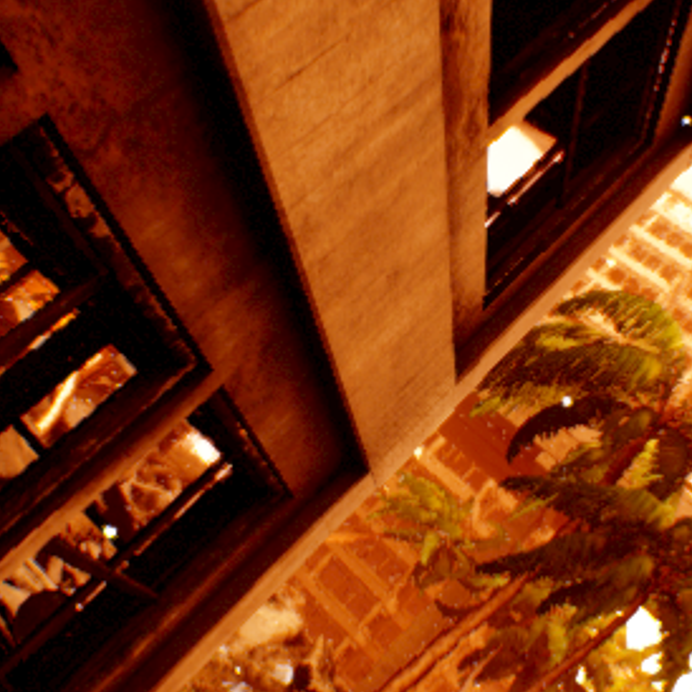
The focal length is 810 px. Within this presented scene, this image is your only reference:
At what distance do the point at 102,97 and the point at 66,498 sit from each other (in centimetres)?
142

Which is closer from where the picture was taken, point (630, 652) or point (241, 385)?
point (241, 385)

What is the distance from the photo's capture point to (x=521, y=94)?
321cm

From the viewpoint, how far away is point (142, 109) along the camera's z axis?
189 cm

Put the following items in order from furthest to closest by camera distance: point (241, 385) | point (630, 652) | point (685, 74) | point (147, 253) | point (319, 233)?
point (630, 652), point (685, 74), point (241, 385), point (319, 233), point (147, 253)

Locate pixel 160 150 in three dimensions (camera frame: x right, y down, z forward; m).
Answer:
(-0.45, -0.49, 2.01)

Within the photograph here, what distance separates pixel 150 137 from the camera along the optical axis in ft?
6.43

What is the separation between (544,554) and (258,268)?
11.6 meters

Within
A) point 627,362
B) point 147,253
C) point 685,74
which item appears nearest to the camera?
point 147,253

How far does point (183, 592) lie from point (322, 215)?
232 cm

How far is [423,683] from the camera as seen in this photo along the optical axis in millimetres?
58233

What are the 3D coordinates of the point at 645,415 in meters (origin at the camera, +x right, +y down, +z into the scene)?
(5.58, 1.26, 14.68)

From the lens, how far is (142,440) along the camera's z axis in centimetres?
279

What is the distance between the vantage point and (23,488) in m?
2.64

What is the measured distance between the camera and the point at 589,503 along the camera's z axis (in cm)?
1271

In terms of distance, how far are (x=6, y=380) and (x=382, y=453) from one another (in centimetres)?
229

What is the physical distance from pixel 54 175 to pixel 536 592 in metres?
32.8

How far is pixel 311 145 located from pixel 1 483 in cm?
1013

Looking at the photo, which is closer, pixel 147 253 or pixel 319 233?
pixel 147 253

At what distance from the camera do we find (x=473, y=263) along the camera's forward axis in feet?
12.9

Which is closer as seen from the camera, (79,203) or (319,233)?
(79,203)

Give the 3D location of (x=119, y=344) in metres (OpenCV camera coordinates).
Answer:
(-1.35, -0.02, 5.01)

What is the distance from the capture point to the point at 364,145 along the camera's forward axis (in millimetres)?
2375
